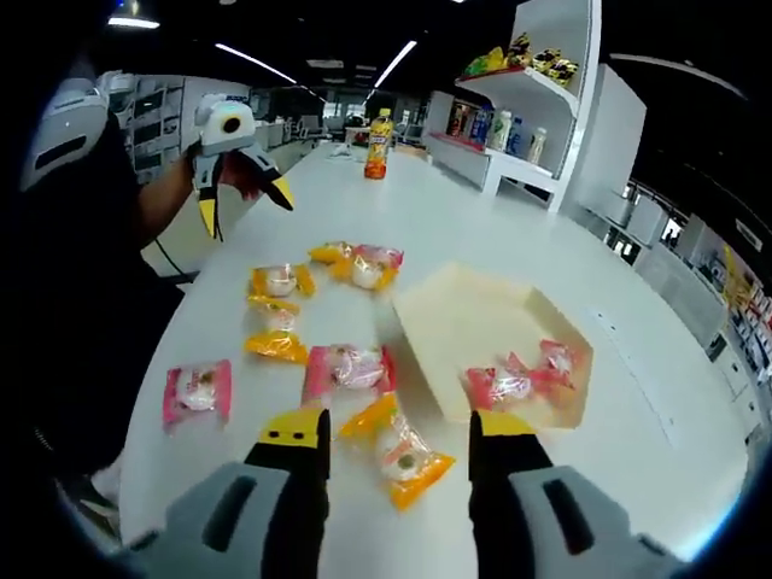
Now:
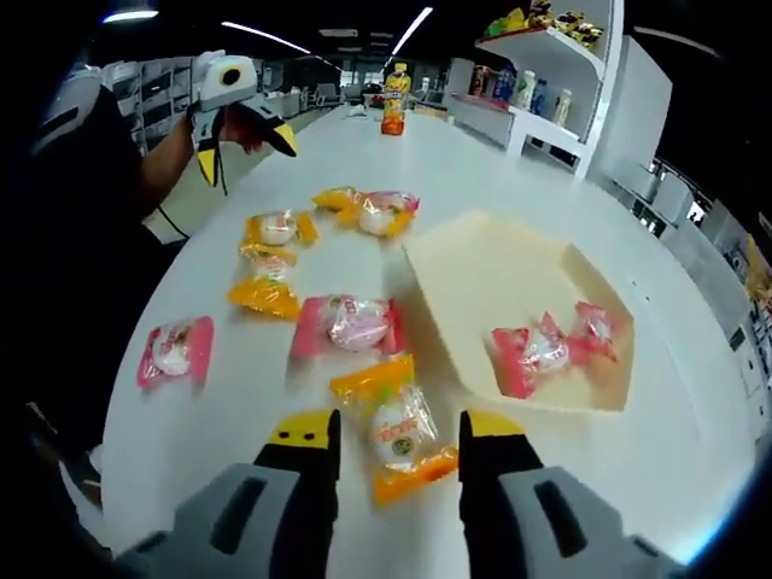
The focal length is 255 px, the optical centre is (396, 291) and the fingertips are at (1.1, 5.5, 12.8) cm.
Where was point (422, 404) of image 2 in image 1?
[411, 429]
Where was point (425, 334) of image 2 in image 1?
[412, 375]
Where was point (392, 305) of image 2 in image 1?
[385, 353]
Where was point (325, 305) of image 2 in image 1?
[329, 354]
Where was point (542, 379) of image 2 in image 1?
[508, 406]
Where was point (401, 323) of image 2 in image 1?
[393, 367]
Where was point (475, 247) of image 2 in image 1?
[452, 298]
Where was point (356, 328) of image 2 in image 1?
[358, 372]
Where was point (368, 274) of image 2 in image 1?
[362, 324]
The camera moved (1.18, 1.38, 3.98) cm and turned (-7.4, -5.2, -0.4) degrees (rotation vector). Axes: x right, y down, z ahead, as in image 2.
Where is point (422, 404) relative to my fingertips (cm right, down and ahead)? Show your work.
Match in image 1: (411, 429)
Lens distortion: too large to triangulate
Depth by eye ≈ 11.6 cm
Right of the camera ≈ 1.2 cm
Down from the camera ≈ 5.6 cm
Offset = (right, down, depth) - fingertips = (1.2, 5.6, 11.6) - (1.1, 5.5, 12.8) = (0.1, 0.1, -1.2) cm
Between the fingers? yes
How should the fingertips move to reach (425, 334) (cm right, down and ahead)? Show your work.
Match in image 1: (412, 375)
Lens distortion: small
Corrected for the turn = (412, 375) rotated by (7.4, 5.2, 0.4) degrees = (434, 341)
Disparity in x = 434 - 425 = 9 px, too small to triangulate
Depth by eye ≈ 16.7 cm
Right of the camera = (x - centre x) × depth / focal length = (425 - 396) × 16.7 / 255 = 1.9 cm
Down from the camera = (y - centre y) × depth / focal length = (334 - 291) × 16.7 / 255 = 2.8 cm
Offset = (right, down, depth) - fingertips = (1.9, 2.8, 16.7) - (1.1, 5.5, 12.8) = (0.8, -2.7, 3.9) cm
Between the fingers? no
